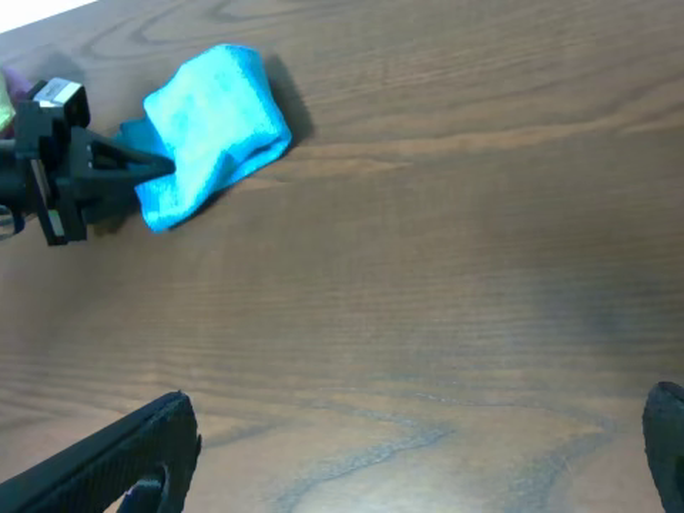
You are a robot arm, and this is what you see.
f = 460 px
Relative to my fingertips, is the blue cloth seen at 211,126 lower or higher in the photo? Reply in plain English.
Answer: In the photo, the blue cloth seen at 211,126 appears higher than the fingertips.
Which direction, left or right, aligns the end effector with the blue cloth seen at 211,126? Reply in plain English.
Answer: In the photo, the blue cloth seen at 211,126 is found to the left of the gripper.
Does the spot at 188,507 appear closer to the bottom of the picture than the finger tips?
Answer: Yes.
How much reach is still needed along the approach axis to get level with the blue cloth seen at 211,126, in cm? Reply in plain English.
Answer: Moving straight along its axis, the tool tip reaches the level of the blue cloth seen at 211,126 after 30 cm.
